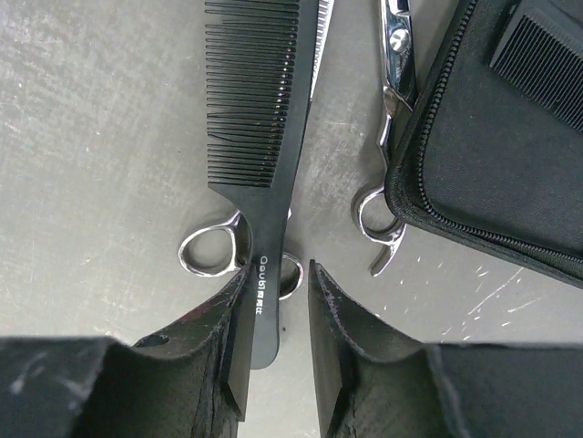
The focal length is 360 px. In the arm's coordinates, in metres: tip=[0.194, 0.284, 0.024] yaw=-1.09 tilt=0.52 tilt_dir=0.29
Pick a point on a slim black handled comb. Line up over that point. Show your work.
Slim black handled comb: pixel (264, 119)
Where the gripper would land: (281, 263)
Gap right in the image ≈ -0.006 m
Gap up in the image ≈ 0.060 m
Image right, in the arm's axes = (cos(yaw), sin(yaw)) = (cos(-1.09), sin(-1.09)) = (0.462, -0.887)
Image up, in the arm's axes = (-sin(yaw), cos(yaw)) = (0.887, 0.462)
Move = gap right × image right + gap up × image up = -0.006 × (0.462, -0.887) + 0.060 × (0.887, 0.462) = (0.050, 0.033) m
Goal = tip + move = (0.194, 0.284) + (0.050, 0.033) = (0.244, 0.317) m
Distance to move = √(0.050² + 0.033²) = 0.060 m
Lined up before moving (within 0.02 m)? 0.060 ≥ 0.02, so no
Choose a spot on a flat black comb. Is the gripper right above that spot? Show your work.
Flat black comb: pixel (547, 64)
Where the gripper would land: (281, 263)
Gap right in the image ≈ 0.095 m
Gap up in the image ≈ 0.080 m
Image right, in the arm's axes = (cos(yaw), sin(yaw)) = (cos(-1.09), sin(-1.09)) = (0.462, -0.887)
Image up, in the arm's axes = (-sin(yaw), cos(yaw)) = (0.887, 0.462)
Move = gap right × image right + gap up × image up = 0.095 × (0.462, -0.887) + 0.080 × (0.887, 0.462) = (0.115, -0.047) m
Goal = tip + move = (0.194, 0.284) + (0.115, -0.047) = (0.309, 0.237) m
Distance to move = √(0.115² + (-0.047)²) = 0.124 m
Lined up (within 0.02 m)? 0.124 ≥ 0.02, so no
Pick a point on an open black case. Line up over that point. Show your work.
Open black case: pixel (473, 155)
Where the gripper would land: (281, 263)
Gap right in the image ≈ 0.071 m
Gap up in the image ≈ 0.049 m
Image right, in the arm's axes = (cos(yaw), sin(yaw)) = (cos(-1.09), sin(-1.09)) = (0.462, -0.887)
Image up, in the arm's axes = (-sin(yaw), cos(yaw)) = (0.887, 0.462)
Move = gap right × image right + gap up × image up = 0.071 × (0.462, -0.887) + 0.049 × (0.887, 0.462) = (0.076, -0.040) m
Goal = tip + move = (0.194, 0.284) + (0.076, -0.040) = (0.270, 0.244) m
Distance to move = √(0.076² + (-0.040)²) = 0.086 m
Lined up before moving (within 0.02 m)? 0.086 ≥ 0.02, so no
